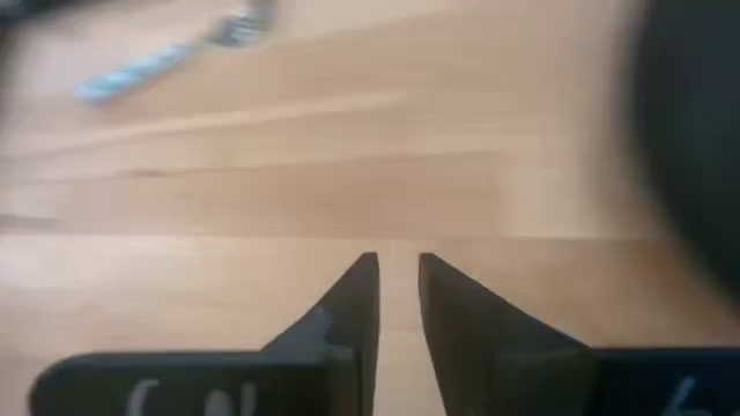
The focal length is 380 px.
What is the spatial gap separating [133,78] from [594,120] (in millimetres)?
352

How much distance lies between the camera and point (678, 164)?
0.16m

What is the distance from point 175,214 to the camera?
0.896ft

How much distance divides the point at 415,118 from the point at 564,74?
0.268ft

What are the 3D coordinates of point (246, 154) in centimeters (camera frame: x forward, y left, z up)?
(26.3, 8.5, 3.8)

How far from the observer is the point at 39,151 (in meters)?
0.35

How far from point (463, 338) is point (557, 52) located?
18.8 cm

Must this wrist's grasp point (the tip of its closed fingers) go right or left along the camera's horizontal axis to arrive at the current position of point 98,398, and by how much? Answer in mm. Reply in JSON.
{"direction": "left", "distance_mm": 36}

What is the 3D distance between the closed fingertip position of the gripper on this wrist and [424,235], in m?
0.10

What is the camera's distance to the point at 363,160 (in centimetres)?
22.9

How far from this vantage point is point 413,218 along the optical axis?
20.9cm

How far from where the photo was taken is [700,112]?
0.16m

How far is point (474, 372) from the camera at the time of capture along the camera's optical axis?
0.07 meters

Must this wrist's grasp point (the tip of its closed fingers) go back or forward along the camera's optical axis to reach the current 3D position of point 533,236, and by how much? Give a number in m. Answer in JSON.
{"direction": "forward", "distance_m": 0.076}

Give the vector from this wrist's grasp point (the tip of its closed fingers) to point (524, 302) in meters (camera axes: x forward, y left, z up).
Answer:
(0.071, -0.064, -0.027)

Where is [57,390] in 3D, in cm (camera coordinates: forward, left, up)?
(3.4, 2.9, -1.7)

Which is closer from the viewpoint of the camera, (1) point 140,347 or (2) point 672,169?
(2) point 672,169

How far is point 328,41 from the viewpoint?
259 millimetres

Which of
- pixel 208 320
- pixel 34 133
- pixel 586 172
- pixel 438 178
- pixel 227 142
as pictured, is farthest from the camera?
pixel 34 133

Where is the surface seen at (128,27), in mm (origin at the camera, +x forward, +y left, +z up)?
(345, 221, 167)

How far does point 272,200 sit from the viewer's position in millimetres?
246

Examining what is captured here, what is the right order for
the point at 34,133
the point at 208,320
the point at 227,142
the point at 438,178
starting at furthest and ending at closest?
the point at 34,133
the point at 227,142
the point at 208,320
the point at 438,178

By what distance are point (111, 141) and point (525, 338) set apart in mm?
360

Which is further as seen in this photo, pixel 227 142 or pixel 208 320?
pixel 227 142

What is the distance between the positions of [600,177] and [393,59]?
137 millimetres

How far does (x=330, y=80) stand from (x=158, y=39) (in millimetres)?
183

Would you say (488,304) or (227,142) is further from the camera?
(227,142)
